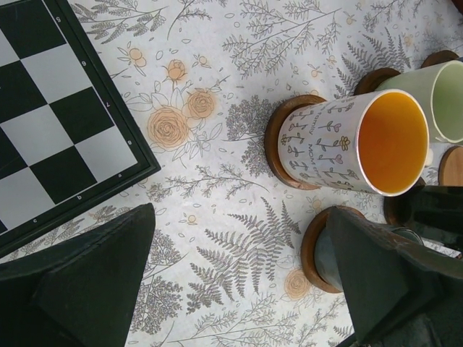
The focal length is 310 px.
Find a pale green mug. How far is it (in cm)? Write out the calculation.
Pixel: (453, 124)
Opposite edges: (422, 69), (441, 142)
Size in the image = √((441 − 422)² + (142 − 69)²) = 75 px
Physical size ≈ 8.1 cm
Distance from the camera = focal length × physical size ÷ size in the image = 310 × 8.1 ÷ 75 = 33.5 cm
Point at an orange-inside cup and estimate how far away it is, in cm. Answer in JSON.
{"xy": [393, 134], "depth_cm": 28.9}
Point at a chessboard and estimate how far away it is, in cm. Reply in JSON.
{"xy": [43, 150], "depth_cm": 23.8}
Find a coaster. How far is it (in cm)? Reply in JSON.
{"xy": [299, 101], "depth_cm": 34.7}
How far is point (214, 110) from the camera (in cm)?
31.7
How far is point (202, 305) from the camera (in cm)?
32.6
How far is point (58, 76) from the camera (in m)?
0.239
